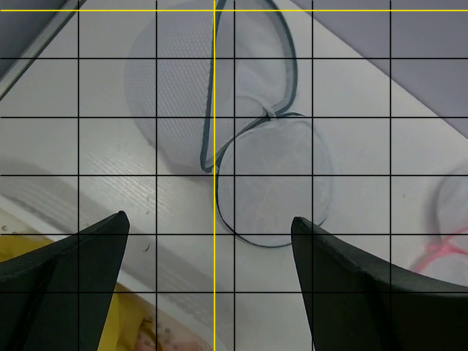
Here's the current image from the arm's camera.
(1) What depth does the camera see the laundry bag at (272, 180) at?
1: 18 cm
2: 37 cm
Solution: 2: 37 cm
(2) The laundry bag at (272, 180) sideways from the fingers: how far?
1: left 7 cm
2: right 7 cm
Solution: 2: right 7 cm
